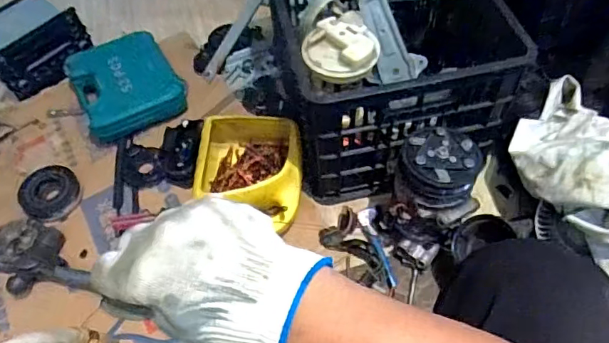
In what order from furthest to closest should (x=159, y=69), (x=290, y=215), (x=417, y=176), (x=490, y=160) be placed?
1. (x=159, y=69)
2. (x=490, y=160)
3. (x=290, y=215)
4. (x=417, y=176)

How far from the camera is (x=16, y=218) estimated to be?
941mm

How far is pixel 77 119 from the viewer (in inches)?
41.98

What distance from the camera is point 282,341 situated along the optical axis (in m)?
0.277

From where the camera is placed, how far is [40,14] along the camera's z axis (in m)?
1.182

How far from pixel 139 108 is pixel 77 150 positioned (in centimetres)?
15.6

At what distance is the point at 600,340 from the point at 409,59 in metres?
0.620

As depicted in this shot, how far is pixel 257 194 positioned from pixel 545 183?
1.471ft

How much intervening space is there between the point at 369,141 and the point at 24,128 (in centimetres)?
74.9

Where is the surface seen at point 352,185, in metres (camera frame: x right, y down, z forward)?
(0.087, 0.025, 0.903)

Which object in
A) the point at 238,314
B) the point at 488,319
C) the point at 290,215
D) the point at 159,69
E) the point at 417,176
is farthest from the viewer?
the point at 159,69

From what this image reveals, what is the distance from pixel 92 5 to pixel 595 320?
1.380 metres

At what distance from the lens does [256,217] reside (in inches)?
12.79

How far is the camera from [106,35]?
49.47 inches

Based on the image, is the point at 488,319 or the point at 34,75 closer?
the point at 488,319

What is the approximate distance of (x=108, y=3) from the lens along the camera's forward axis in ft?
4.409

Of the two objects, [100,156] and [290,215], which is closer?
[290,215]

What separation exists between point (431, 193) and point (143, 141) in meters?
0.582

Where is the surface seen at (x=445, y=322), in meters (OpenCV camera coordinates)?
(0.080, 0.085, 0.280)

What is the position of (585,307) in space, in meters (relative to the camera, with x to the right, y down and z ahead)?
(0.193, 0.093, 0.340)

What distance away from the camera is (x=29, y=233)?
899 mm

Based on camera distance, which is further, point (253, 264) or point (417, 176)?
point (417, 176)

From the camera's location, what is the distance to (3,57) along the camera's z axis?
1.076 m
